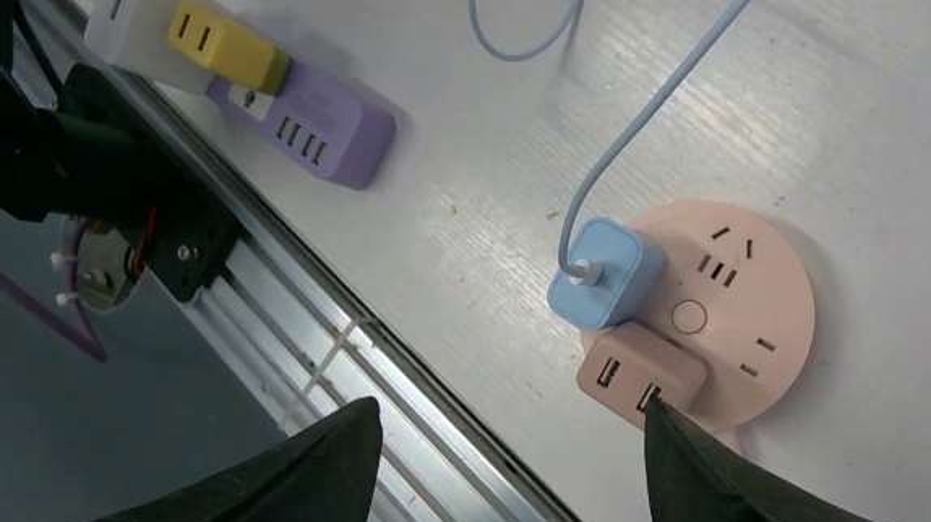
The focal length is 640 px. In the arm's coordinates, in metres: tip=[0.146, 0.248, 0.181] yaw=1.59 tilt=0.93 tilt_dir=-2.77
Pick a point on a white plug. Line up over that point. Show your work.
White plug: pixel (138, 0)
Where the gripper would land: (628, 377)
Error right in the picture ≈ -0.254 m
Error up in the picture ≈ 0.183 m
Picture right, in the arm's axes = (cos(yaw), sin(yaw)) = (cos(1.59), sin(1.59)) = (-0.019, 1.000)
Picture up, in the arm's axes = (-sin(yaw), cos(yaw)) = (-1.000, -0.019)
Move = error right * picture right + error up * picture up = -0.254 * (-0.019, 1.000) + 0.183 * (-1.000, -0.019) = (-0.178, -0.257) m
New position = tip + move = (0.146, 0.248) + (-0.178, -0.257) = (-0.032, -0.009) m
Distance to move = sqrt((-0.178)^2 + (-0.257)^2) = 0.313 m
Already lined up (within 0.02 m)? 0.313 >= 0.02, so no
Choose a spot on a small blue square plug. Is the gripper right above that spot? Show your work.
Small blue square plug: pixel (633, 260)
Where the gripper would land: (628, 377)
Error right in the picture ≈ 0.001 m
Error up in the picture ≈ 0.043 m
Picture right, in the arm's axes = (cos(yaw), sin(yaw)) = (cos(1.59), sin(1.59)) = (-0.019, 1.000)
Picture up, in the arm's axes = (-sin(yaw), cos(yaw)) = (-1.000, -0.019)
Move = error right * picture right + error up * picture up = 0.001 * (-0.019, 1.000) + 0.043 * (-1.000, -0.019) = (-0.043, 0.000) m
New position = tip + move = (0.146, 0.248) + (-0.043, 0.000) = (0.103, 0.248) m
Distance to move = sqrt((-0.043)^2 + 0.000^2) = 0.043 m
Lined up (within 0.02 m)? 0.043 >= 0.02, so no
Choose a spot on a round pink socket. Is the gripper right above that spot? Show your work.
Round pink socket: pixel (733, 300)
Where the gripper would land: (628, 377)
Error right in the picture ≈ 0.032 m
Error up in the picture ≈ 0.029 m
Picture right, in the arm's axes = (cos(yaw), sin(yaw)) = (cos(1.59), sin(1.59)) = (-0.019, 1.000)
Picture up, in the arm's axes = (-sin(yaw), cos(yaw)) = (-1.000, -0.019)
Move = error right * picture right + error up * picture up = 0.032 * (-0.019, 1.000) + 0.029 * (-1.000, -0.019) = (-0.030, 0.031) m
New position = tip + move = (0.146, 0.248) + (-0.030, 0.031) = (0.116, 0.279) m
Distance to move = sqrt((-0.030)^2 + 0.031^2) = 0.043 m
Lined up (within 0.02 m)? 0.043 >= 0.02, so no
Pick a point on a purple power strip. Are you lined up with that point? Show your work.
Purple power strip: pixel (318, 122)
Where the gripper would land: (628, 377)
Error right in the picture ≈ -0.187 m
Error up in the picture ≈ 0.128 m
Picture right, in the arm's axes = (cos(yaw), sin(yaw)) = (cos(1.59), sin(1.59)) = (-0.019, 1.000)
Picture up, in the arm's axes = (-sin(yaw), cos(yaw)) = (-1.000, -0.019)
Move = error right * picture right + error up * picture up = -0.187 * (-0.019, 1.000) + 0.128 * (-1.000, -0.019) = (-0.124, -0.189) m
New position = tip + move = (0.146, 0.248) + (-0.124, -0.189) = (0.022, 0.059) m
Distance to move = sqrt((-0.124)^2 + (-0.189)^2) = 0.226 m
Lined up (within 0.02 m)? 0.226 >= 0.02, so no
